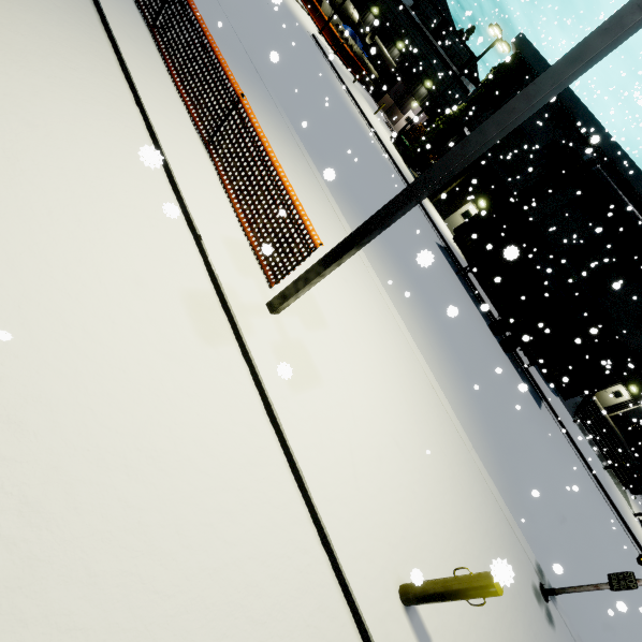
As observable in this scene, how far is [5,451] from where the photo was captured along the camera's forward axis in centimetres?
235

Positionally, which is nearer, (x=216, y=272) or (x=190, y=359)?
(x=190, y=359)

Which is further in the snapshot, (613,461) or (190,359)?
(613,461)

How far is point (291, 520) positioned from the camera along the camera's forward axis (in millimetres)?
3641

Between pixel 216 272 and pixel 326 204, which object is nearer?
pixel 216 272

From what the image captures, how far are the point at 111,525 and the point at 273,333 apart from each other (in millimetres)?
2727

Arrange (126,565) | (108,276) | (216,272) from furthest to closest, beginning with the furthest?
(216,272)
(108,276)
(126,565)

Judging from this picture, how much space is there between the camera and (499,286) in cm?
1893

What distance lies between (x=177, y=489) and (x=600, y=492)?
23.8 m

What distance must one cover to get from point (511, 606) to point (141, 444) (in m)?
6.50

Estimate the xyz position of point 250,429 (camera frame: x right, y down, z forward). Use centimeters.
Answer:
(-78, 122, 385)

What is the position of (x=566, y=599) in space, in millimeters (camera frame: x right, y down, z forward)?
(5803, 6583, 7986)

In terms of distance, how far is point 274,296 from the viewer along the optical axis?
15.9ft

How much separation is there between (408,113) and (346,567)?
46.2 metres

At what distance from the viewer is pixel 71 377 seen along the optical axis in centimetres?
285

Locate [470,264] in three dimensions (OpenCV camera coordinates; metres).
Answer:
(8.75, -3.29, 19.84)

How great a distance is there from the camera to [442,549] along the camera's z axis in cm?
504

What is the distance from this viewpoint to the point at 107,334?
10.6 ft

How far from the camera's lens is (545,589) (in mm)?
6666

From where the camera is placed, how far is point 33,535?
2.24 metres

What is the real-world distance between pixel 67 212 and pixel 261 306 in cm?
237

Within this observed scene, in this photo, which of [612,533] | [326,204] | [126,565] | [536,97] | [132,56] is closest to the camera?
[126,565]

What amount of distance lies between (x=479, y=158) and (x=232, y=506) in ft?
95.1
